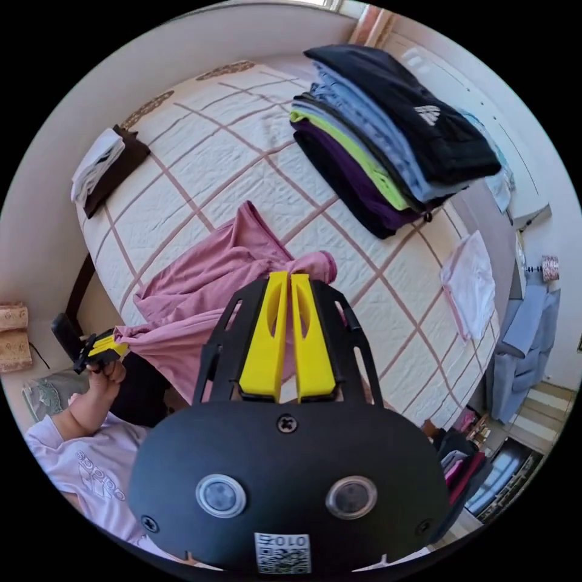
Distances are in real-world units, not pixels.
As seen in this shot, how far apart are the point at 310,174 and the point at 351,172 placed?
87 mm

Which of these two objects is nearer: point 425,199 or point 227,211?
point 425,199

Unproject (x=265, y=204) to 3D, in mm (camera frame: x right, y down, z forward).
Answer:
(-51, -178, 294)

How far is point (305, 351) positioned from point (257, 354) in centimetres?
2.2

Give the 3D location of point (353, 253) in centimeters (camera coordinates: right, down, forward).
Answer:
(12.1, -8.7, 31.6)

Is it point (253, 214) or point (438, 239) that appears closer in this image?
point (253, 214)

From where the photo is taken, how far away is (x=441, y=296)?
1.150ft

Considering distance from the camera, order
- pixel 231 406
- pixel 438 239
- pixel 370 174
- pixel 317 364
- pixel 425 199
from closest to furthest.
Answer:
pixel 231 406
pixel 317 364
pixel 425 199
pixel 370 174
pixel 438 239

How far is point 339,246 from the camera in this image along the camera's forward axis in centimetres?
31.3

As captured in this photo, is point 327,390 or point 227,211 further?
point 227,211

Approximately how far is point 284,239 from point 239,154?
234 millimetres

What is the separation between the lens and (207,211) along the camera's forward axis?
0.281 m

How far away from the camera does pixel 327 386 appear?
6.1 cm

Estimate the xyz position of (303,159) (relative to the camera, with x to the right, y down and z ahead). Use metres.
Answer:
(0.026, -0.309, 0.304)

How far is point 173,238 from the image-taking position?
272 millimetres

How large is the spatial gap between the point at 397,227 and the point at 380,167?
0.413 feet

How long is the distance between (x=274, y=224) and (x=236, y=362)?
0.281 metres

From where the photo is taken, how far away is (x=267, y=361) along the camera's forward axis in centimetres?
6.9

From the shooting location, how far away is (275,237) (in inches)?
11.48

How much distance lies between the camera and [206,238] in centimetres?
27.4

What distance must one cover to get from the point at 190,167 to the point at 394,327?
58.2 cm

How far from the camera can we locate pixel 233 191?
286 millimetres

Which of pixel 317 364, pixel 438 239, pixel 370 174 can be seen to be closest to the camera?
pixel 317 364
